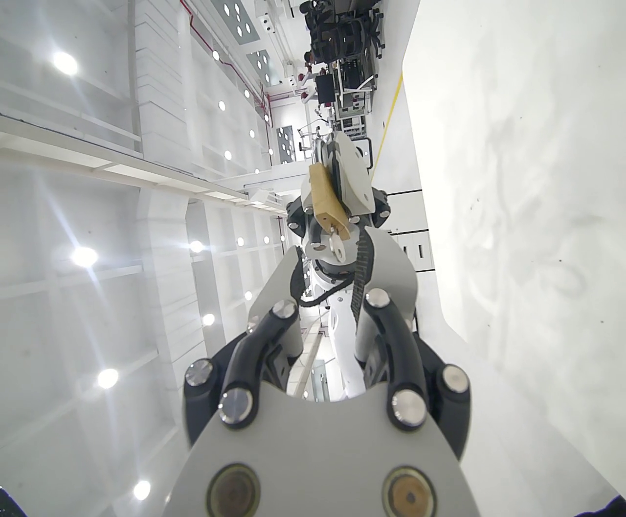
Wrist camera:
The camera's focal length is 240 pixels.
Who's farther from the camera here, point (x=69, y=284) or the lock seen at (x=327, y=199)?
point (x=69, y=284)
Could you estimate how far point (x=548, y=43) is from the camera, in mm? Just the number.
153
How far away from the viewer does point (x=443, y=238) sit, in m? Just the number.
0.460
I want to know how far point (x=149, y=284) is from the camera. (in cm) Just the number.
316.0
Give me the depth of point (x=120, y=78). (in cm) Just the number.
306.4
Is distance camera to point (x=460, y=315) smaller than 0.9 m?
Yep
